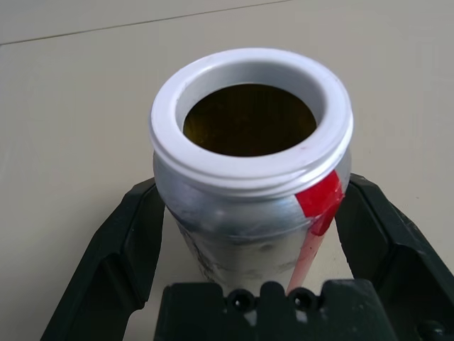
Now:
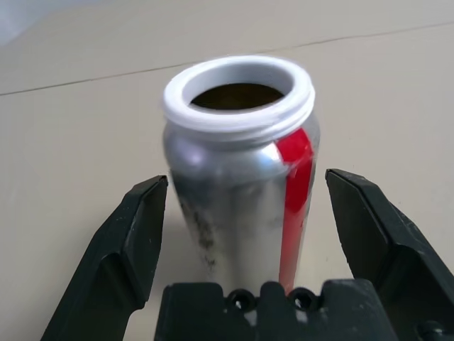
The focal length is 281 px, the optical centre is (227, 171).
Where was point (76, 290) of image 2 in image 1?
on the gripper
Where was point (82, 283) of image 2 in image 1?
on the gripper
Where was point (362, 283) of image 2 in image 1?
on the gripper
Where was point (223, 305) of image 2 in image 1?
on the gripper
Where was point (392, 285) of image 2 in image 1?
on the gripper
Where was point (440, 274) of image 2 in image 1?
on the gripper
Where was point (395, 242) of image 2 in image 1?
on the gripper
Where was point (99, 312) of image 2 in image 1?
on the gripper
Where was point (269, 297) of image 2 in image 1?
on the gripper
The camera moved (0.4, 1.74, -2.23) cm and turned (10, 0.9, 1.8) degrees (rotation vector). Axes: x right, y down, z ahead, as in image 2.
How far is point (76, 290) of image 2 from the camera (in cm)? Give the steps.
Same point in image 1: it moves with the camera, so can't triangulate
Estimated depth: about 6.8 cm
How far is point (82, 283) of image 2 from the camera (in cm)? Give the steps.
Same point in image 1: it moves with the camera, so can't triangulate
Estimated depth: about 6.9 cm
